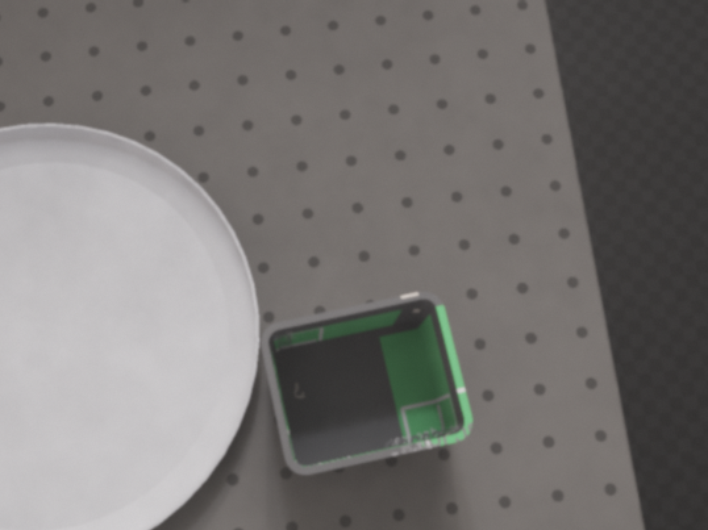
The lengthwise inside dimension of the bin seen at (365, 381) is 8.6 cm.
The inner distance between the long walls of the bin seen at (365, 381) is 6.9 cm.
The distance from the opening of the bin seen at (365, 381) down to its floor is 6.8 cm.
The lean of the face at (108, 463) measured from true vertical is 90 deg.
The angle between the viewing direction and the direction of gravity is 14 deg.
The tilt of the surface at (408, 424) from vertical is 90 deg.
